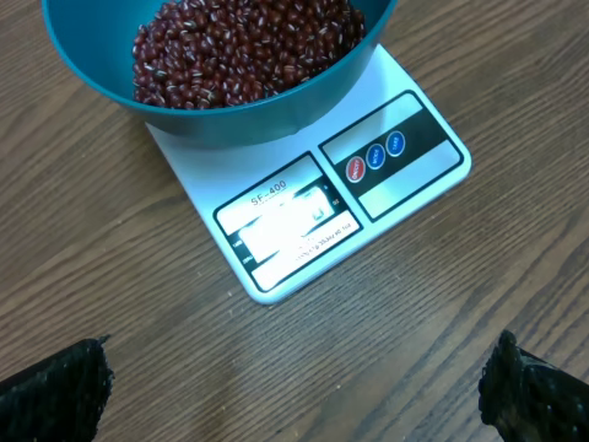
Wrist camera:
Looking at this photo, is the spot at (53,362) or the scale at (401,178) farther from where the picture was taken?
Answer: The scale at (401,178).
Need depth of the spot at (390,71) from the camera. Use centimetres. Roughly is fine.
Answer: 24 cm.
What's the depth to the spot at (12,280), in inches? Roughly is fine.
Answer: 10 in.
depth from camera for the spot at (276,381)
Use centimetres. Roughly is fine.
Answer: 22 cm.
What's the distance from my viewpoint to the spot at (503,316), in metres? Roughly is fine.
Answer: 0.22 m.
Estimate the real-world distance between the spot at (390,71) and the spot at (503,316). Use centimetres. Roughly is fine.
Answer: 16 cm.
